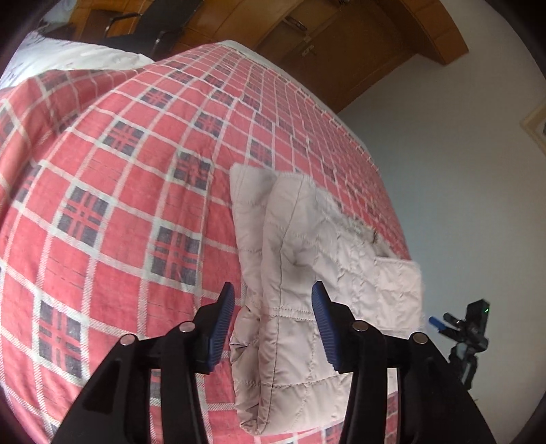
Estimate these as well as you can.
When pixel (200,224) and pixel (356,196) are compared by distance to the camera, the closer is pixel (200,224).
In camera coordinates, pixel (419,174) has a depth of 119.1 cm.
Pixel (337,157) appears at a camera distance of 56.7 cm.
The Euclidean distance from pixel (330,87) to pixel (337,157) measures 215.5 cm.
Pixel (330,87) appears at a camera distance of 201.0 cm.
